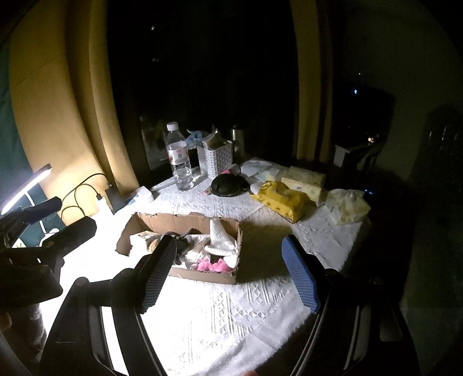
Question: From the white basket at [217, 159], which vertical direction in the image leads to the white cloth at [221, 241]? Say up or down.
Answer: Down

Question: Quick one: in the image, is the shallow cardboard box at [171, 221] down or up from the white basket at [217, 159]?
Answer: Down

Question: Does moving the white cloth at [221, 241] to where the white basket at [217, 159] is mean moving it farther from the camera or closer to the camera?
Answer: Farther

Question: i want the yellow pack at [279, 200] where the black round case at [227, 185] is. how far left/right, up/down and forward/back in camera terms? [cm]
Answer: Left by 13.4 cm; up by 3.8 cm; forward by 8.2 cm

Question: Relative to the white basket at [217, 159], is the shallow cardboard box at [171, 221] closer to or farther from the camera?
Answer: Closer

Question: which way does the yellow pack need to move to get to the shallow cardboard box at [171, 221]? left or right?
Answer: Left

